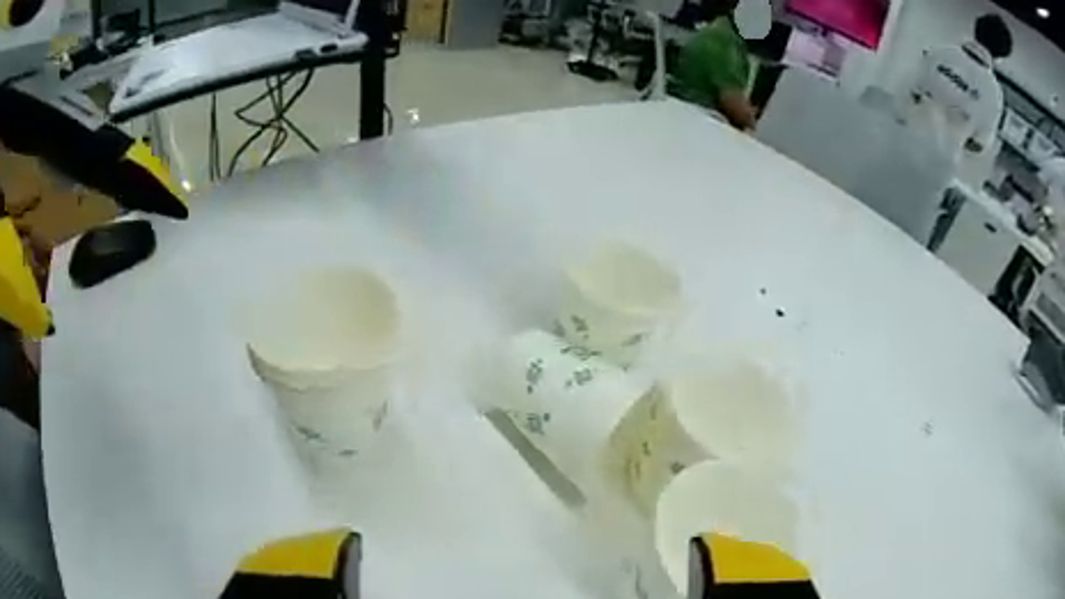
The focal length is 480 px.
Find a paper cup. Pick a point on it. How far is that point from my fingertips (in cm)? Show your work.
Where the fingertips would meet: at (562, 494), depth ≈ 12.8 cm
Paper cup: at (623, 294), depth ≈ 28.0 cm
Forward = object depth − fingertip depth = 28.0 − 12.8 = 15.2 cm
Right of the fingertips ≈ 4.8 cm
Down from the fingertips ≈ -5.7 cm
Total distance = √(forward² + right² + down²) = √(15.2² + 4.8² + (-5.7)²) = 16.9 cm
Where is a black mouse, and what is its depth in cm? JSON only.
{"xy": [109, 249], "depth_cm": 32.5}
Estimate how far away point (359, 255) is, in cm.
39.9
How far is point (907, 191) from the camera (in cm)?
72.2
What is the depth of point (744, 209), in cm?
61.7
